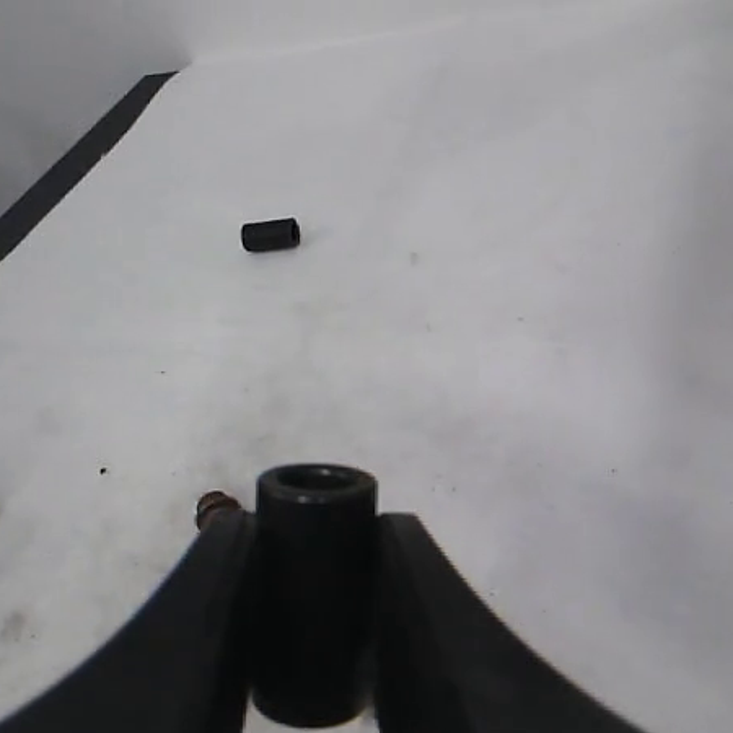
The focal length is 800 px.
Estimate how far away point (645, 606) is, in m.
0.266
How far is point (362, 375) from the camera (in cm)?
39.1
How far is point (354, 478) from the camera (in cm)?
11.7
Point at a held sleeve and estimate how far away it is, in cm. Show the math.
Position in the image: (313, 611)
Opposite edges: (308, 727), (320, 464)
Span in the image = √((320 - 308)² + (727 - 464)²) = 263 px
Real span ≈ 3.6 cm
Distance = focal length · real span / span in the image = 800 · 3.6 / 263 = 11.0 cm
